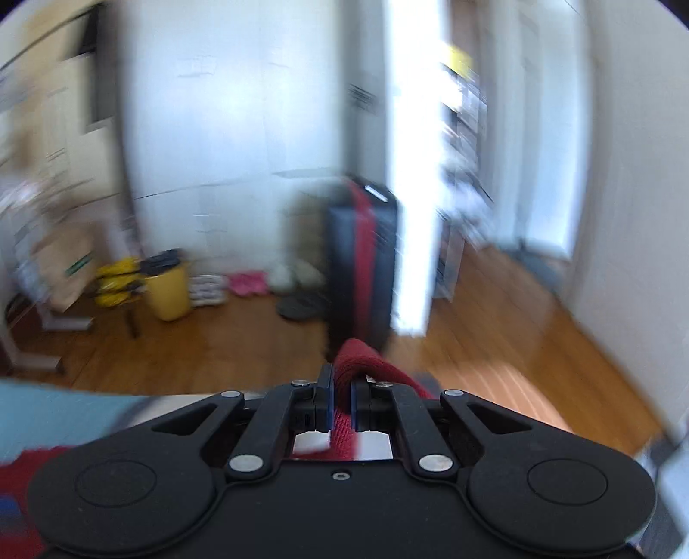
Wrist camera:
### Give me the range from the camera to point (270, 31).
Approximately 115.0 cm

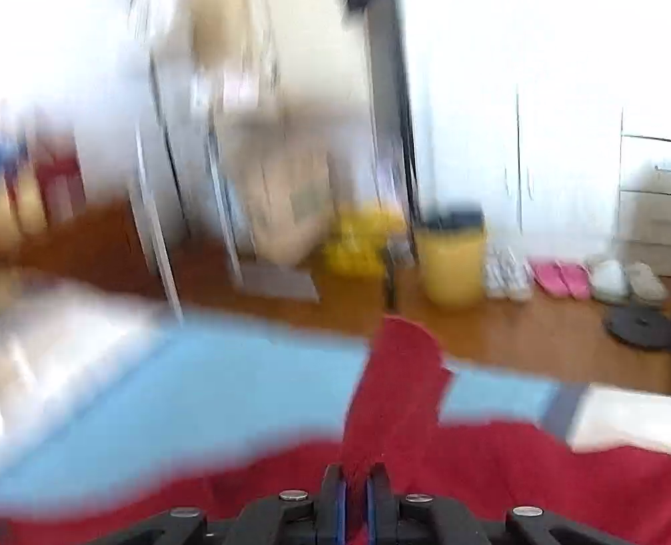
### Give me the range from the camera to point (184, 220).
Approximately 184.9 cm

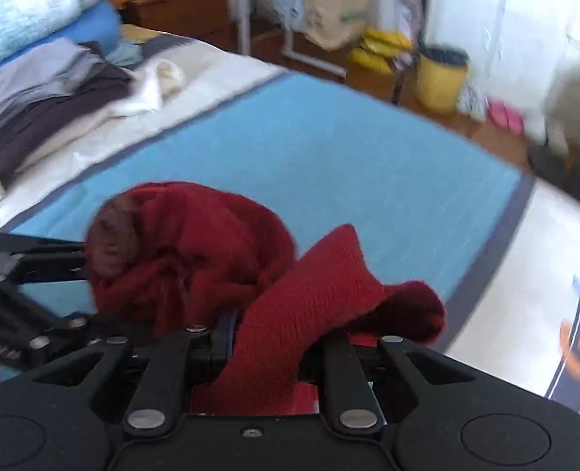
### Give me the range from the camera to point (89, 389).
Approximately 6.1 cm

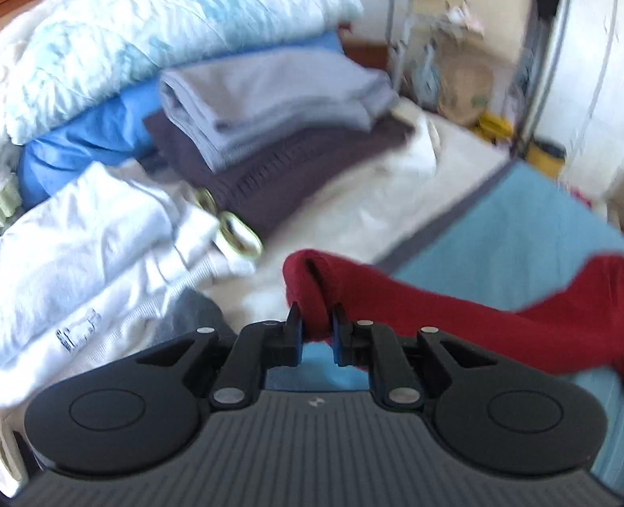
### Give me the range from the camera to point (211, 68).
Approximately 28.5 cm

